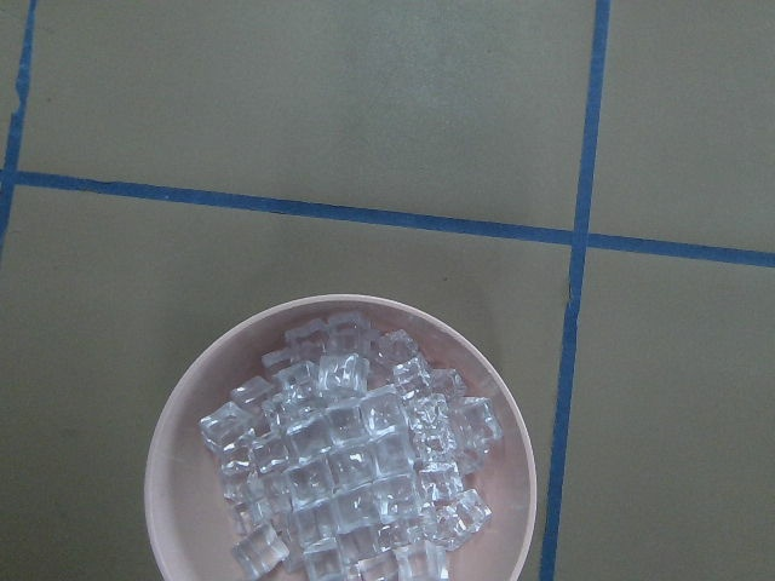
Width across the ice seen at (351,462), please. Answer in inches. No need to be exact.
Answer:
Close to 1 in.
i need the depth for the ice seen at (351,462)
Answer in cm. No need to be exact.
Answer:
About 33 cm from the camera.
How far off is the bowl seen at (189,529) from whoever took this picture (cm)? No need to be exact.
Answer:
Its depth is about 31 cm.
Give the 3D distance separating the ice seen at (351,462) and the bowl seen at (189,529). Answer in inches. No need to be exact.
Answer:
It comes to 4 in.
